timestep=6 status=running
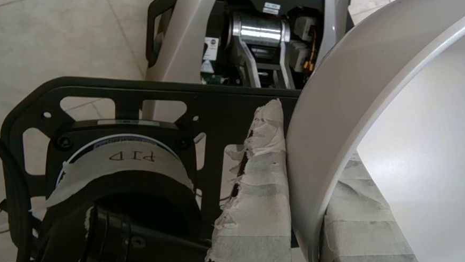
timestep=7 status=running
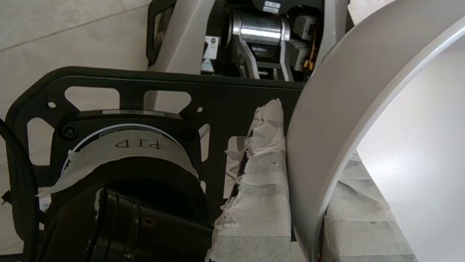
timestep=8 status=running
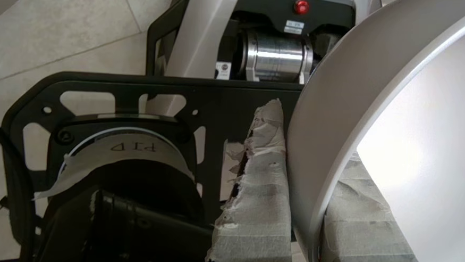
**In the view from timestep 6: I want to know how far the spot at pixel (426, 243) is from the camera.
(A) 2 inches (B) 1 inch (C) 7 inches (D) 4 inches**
(C) 7 inches

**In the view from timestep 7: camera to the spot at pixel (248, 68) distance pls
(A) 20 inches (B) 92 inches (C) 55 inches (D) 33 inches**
(D) 33 inches

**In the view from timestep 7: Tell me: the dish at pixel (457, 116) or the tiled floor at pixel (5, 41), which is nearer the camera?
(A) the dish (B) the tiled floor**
(A) the dish

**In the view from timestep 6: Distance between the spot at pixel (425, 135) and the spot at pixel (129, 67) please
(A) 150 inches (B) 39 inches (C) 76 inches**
(B) 39 inches

